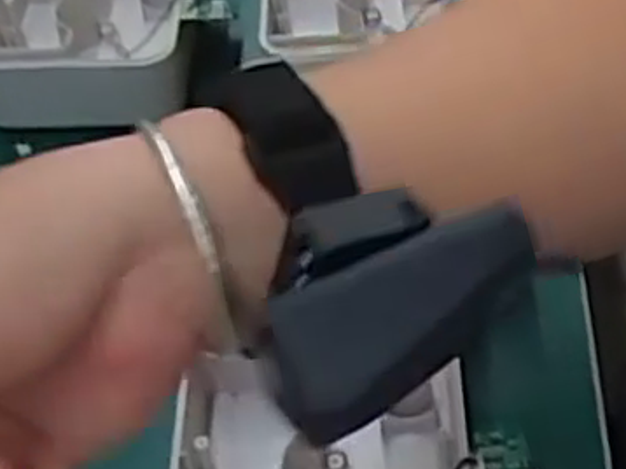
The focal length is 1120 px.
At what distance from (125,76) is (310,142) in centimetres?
24.6

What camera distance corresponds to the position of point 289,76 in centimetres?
29.7

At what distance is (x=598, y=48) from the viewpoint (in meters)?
0.317

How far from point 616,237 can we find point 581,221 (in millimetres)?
16

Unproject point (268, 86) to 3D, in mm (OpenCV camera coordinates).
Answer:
(-12, -39, 295)

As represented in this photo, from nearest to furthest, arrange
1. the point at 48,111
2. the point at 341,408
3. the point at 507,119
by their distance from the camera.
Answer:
the point at 341,408 < the point at 507,119 < the point at 48,111

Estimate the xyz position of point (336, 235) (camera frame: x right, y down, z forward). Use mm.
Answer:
(6, 0, 263)

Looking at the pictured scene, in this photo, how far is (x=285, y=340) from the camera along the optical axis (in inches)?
9.99

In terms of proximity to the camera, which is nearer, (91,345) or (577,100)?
(91,345)

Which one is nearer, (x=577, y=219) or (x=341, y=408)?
(x=341, y=408)

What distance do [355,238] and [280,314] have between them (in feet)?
0.084

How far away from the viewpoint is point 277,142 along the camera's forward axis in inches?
11.23

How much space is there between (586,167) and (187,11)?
0.266 meters

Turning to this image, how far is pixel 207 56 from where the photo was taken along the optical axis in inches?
22.60

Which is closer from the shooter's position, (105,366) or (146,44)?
(105,366)

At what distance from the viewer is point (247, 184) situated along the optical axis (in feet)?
0.924

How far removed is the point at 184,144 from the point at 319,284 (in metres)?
0.056

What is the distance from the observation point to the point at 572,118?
0.319 m

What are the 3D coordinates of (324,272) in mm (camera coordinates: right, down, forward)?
(3, 9, 259)

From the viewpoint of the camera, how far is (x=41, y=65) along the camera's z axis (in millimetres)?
517

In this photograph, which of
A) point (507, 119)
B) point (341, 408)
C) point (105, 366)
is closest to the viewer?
point (341, 408)

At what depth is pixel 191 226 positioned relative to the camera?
0.271m

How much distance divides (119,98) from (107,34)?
0.068m
